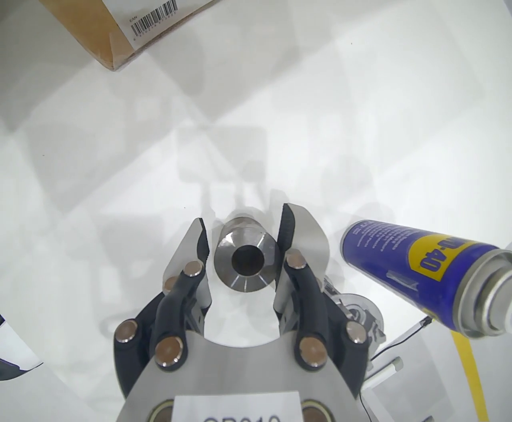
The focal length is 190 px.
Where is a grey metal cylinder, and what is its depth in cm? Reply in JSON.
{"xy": [246, 255], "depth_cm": 10.9}
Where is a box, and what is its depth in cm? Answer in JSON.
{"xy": [113, 30], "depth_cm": 10.1}
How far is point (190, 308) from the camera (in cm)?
7.6
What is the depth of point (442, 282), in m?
0.08
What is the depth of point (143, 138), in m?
0.14
